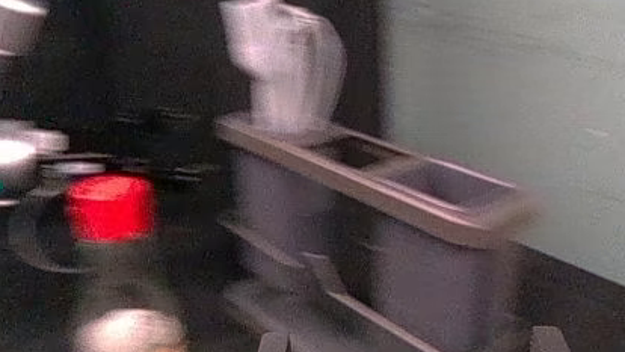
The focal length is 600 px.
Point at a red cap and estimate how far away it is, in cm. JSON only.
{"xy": [107, 207], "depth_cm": 27.4}
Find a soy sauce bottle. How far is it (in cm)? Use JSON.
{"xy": [127, 328], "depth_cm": 29.3}
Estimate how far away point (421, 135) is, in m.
1.075
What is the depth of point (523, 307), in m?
0.498
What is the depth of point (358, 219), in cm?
64.5
